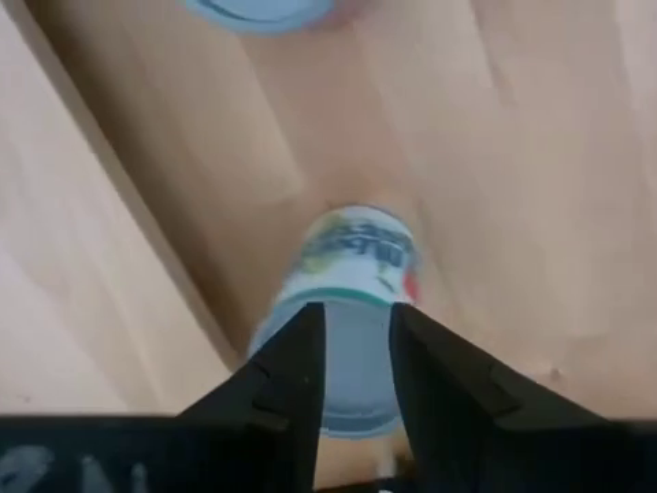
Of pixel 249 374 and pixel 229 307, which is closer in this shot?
pixel 249 374

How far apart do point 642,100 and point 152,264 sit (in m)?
0.216

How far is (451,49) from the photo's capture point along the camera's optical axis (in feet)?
0.591

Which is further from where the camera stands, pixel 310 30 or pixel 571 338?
pixel 571 338

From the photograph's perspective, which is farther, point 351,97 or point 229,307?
point 229,307

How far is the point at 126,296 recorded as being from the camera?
203 millimetres

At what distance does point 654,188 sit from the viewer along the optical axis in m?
0.192

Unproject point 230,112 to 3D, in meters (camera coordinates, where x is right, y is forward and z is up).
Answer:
(-0.046, 0.203, 0.062)

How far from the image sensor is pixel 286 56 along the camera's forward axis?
189mm

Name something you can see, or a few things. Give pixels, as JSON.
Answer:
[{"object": "white-labelled can", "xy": [352, 260]}]

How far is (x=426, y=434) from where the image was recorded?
0.264 ft

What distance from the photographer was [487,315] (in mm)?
231

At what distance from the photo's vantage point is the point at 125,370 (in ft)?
0.739

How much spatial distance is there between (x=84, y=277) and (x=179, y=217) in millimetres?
55

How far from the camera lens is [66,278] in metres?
0.204

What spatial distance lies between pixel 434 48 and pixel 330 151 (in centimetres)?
6.1

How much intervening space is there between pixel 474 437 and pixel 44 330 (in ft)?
0.756

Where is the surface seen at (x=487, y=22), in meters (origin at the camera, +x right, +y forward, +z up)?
(0.063, 0.174, 0.089)
